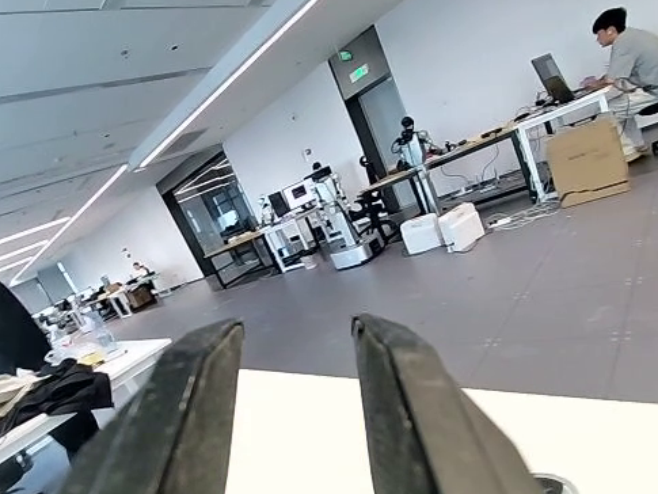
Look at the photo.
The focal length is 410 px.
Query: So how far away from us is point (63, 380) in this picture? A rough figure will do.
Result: 108 cm
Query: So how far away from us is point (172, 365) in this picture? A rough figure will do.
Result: 7 cm
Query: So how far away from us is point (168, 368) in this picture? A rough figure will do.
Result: 7 cm
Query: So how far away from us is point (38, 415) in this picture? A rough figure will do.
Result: 102 cm
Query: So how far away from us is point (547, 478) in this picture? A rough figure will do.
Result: 29 cm
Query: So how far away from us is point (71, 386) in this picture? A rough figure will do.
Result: 105 cm
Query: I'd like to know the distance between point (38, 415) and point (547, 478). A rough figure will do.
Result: 122 cm
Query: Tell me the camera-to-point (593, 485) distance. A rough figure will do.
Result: 27 cm
